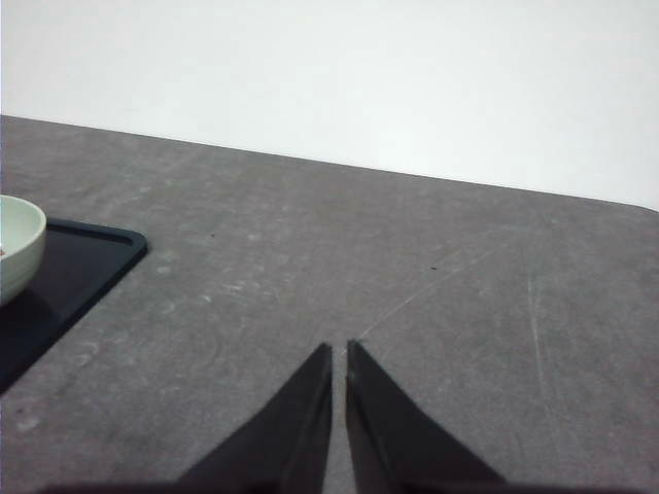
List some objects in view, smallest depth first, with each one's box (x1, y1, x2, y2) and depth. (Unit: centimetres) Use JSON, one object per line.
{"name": "white bowl", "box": [0, 196, 46, 307], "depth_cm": 34.9}
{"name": "black tray", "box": [0, 218, 147, 393], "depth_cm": 39.4}

